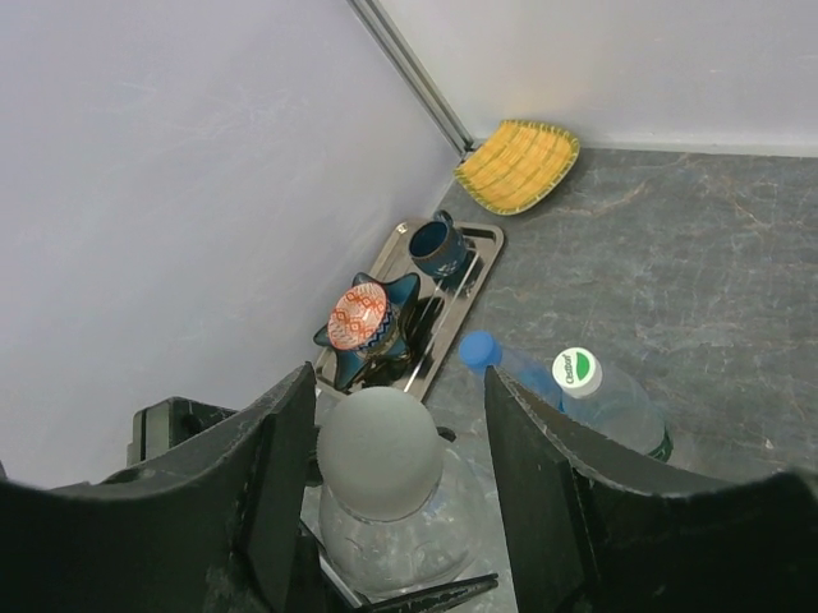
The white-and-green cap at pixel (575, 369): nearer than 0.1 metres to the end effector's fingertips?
No.

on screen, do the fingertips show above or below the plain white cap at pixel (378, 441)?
The fingertips appear above the plain white cap at pixel (378, 441) in the image.

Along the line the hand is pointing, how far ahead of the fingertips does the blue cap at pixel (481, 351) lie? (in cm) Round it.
Close to 16 centimetres.

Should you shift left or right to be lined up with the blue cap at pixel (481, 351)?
The answer is right.

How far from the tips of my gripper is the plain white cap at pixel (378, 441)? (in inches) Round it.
That's about 1 inch.

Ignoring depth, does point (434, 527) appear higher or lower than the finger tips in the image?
Point (434, 527) is lower in the image.

